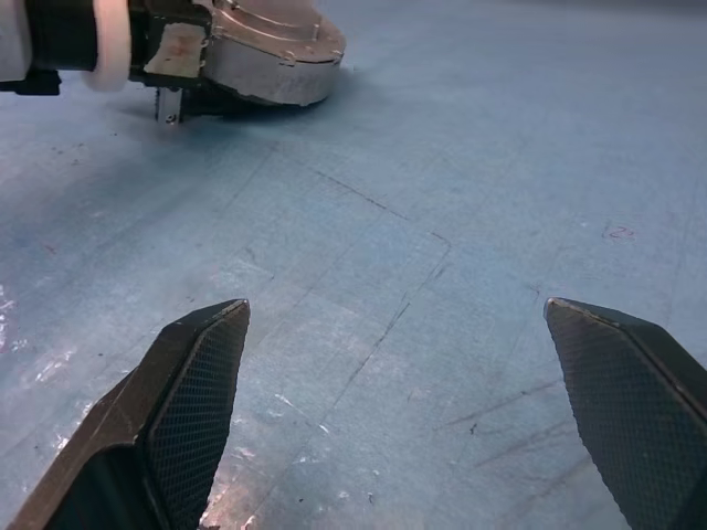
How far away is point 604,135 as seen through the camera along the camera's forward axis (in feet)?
0.833

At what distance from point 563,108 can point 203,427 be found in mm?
296

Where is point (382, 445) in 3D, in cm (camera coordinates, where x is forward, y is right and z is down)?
(12.7, 1.1, 5.3)

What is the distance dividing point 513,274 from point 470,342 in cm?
4.0

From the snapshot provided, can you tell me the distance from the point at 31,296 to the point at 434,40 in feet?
1.202

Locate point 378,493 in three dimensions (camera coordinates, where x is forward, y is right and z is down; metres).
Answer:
(0.117, 0.009, 0.062)

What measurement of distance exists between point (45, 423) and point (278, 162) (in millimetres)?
167

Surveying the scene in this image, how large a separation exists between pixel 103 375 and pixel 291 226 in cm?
10.0

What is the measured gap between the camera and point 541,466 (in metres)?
0.119

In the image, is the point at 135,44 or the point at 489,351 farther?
the point at 135,44

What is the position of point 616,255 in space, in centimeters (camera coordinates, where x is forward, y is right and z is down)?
(17.9, 11.2, -0.4)

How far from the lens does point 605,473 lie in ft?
0.253

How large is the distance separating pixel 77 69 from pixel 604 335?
0.764 feet

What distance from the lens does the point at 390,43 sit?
1.265 feet

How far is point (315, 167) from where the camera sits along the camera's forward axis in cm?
24.6

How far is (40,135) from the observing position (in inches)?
11.28

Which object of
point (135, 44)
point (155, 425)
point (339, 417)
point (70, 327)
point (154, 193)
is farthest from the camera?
point (154, 193)

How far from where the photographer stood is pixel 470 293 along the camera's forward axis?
0.169 m

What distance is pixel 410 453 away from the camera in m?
0.125

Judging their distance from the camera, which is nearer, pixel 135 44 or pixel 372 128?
pixel 135 44

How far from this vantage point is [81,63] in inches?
7.71

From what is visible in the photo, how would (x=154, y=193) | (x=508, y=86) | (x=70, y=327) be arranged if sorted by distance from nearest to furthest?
(x=70, y=327) < (x=154, y=193) < (x=508, y=86)

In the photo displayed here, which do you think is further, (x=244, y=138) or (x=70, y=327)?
(x=244, y=138)
